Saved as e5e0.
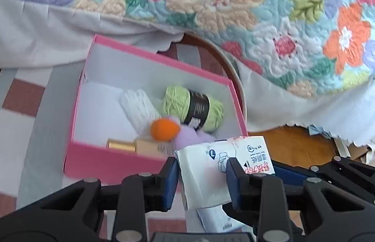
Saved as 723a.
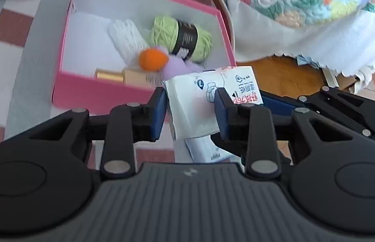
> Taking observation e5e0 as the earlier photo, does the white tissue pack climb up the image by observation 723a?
Yes
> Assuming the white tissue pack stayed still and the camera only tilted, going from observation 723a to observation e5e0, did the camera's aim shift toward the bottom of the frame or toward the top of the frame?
Toward the top of the frame
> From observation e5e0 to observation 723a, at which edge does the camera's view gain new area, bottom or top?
Bottom
